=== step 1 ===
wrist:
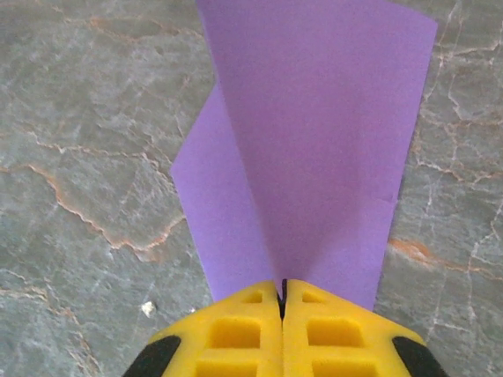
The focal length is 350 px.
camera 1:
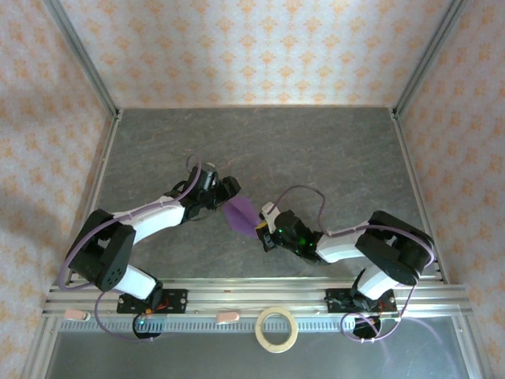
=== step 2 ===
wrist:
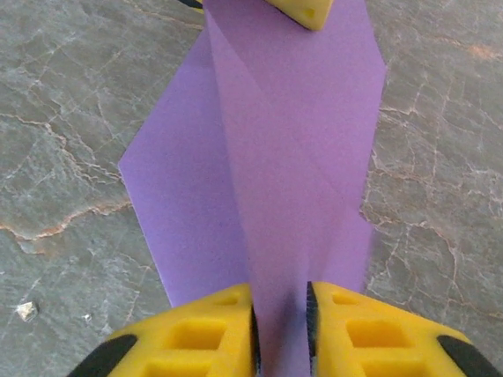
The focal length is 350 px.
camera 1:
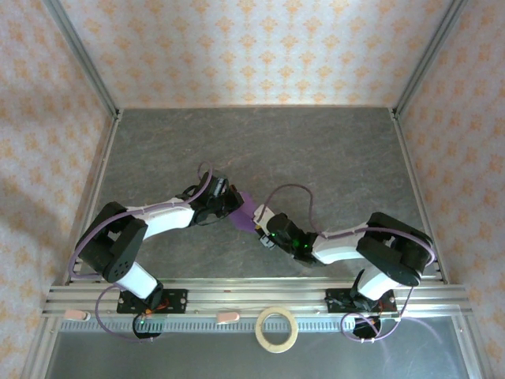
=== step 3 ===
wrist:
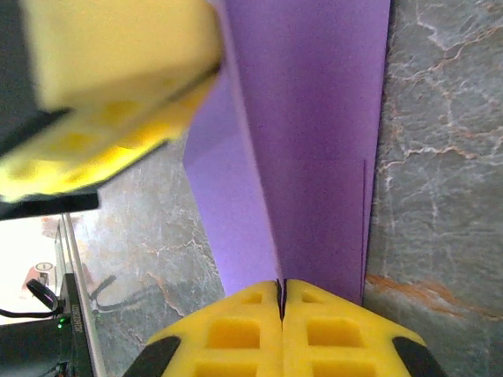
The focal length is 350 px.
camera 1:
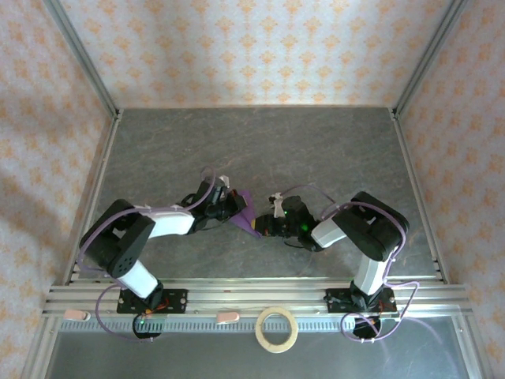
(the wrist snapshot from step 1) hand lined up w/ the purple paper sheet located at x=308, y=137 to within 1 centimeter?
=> no
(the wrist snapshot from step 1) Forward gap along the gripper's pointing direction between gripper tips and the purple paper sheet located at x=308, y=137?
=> 6.2 centimeters ahead.
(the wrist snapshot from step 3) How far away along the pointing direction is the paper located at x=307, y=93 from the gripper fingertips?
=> 4.1 centimeters forward.
